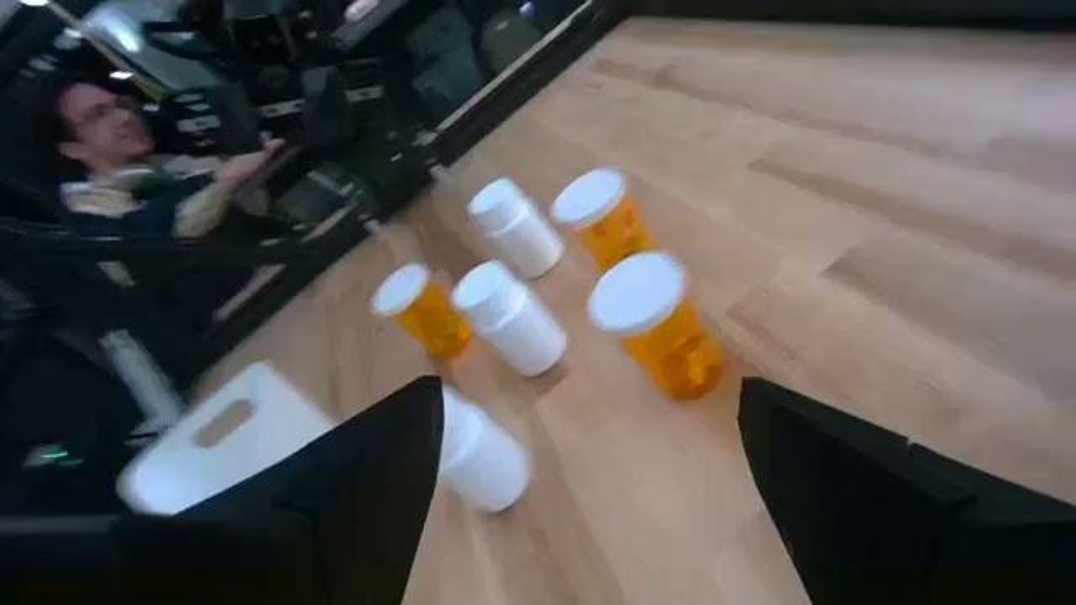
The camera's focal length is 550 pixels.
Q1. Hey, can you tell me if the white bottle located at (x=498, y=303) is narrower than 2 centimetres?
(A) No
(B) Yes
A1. A

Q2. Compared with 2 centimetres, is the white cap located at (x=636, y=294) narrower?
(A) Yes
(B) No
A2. B

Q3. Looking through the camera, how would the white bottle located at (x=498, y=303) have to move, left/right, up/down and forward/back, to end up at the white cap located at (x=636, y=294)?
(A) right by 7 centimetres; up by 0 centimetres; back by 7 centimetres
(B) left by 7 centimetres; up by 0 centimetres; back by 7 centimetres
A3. A

